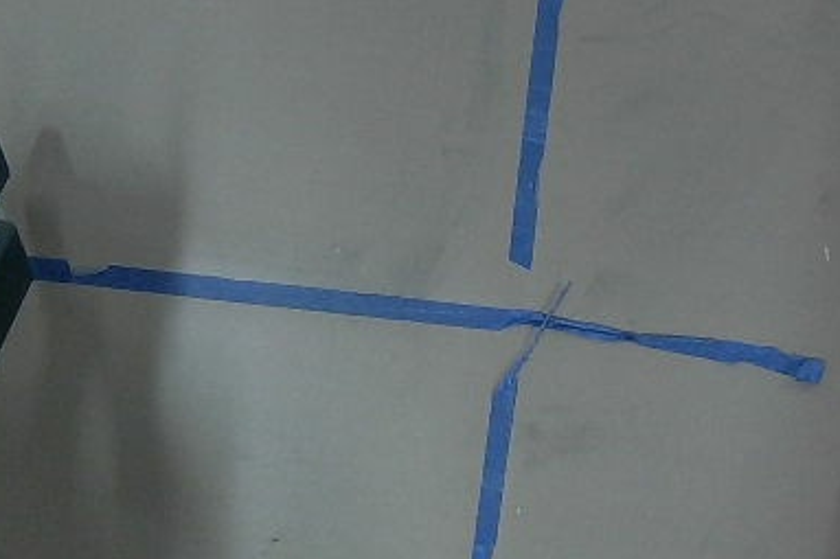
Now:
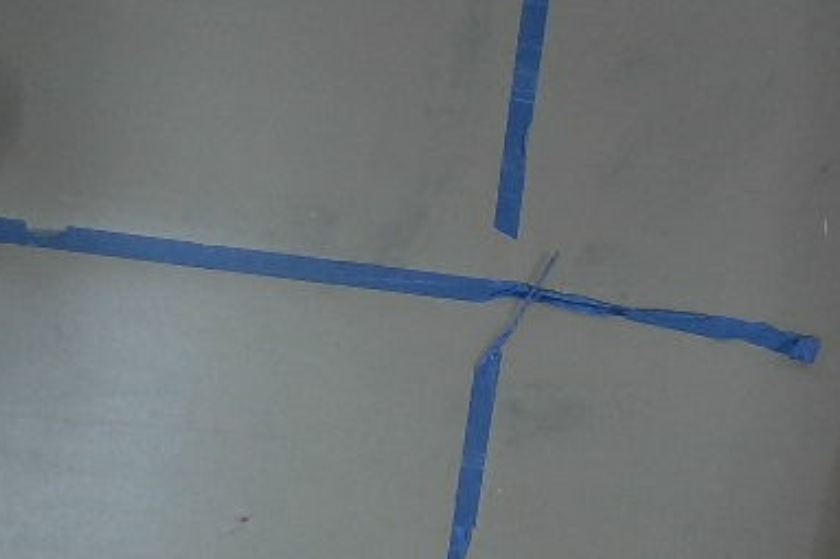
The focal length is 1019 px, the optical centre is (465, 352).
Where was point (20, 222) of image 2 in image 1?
[64, 262]
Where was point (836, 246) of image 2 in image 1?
[838, 272]
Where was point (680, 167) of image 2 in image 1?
[686, 200]
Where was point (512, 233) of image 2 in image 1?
[526, 264]
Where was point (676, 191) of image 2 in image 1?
[682, 222]
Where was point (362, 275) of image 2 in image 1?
[385, 306]
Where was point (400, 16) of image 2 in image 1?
[417, 63]
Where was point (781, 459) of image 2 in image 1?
[790, 478]
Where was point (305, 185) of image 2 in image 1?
[330, 222]
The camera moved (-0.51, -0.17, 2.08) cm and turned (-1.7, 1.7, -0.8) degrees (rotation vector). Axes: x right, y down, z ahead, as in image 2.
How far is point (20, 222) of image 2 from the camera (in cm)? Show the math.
Match in image 1: (64, 262)
Lens distortion: small
With the camera's turn undone = (64, 262) rotated by (1.7, -1.7, 0.8) degrees = (29, 224)
Parallax in x = 29 − 20 = 9 px, too small to triangulate
Depth by eye ≈ 40.2 cm
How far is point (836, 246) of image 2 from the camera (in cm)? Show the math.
Match in image 1: (838, 272)
Lens distortion: small
With the camera's turn undone = (838, 272) rotated by (1.7, -1.7, 0.8) degrees = (806, 247)
Parallax in x = 806 − 836 = -30 px
Pixels from centre = 806 − 465 = 341 px
Depth = (focal length × move right − pixels from centre × move ahead) / parallax = (1019 × (-0.51) − 341 × 2.08) / (-30) = (-519.69 − 709.28) / (-30) = -1228.97 / (-30) = 41.0 cm
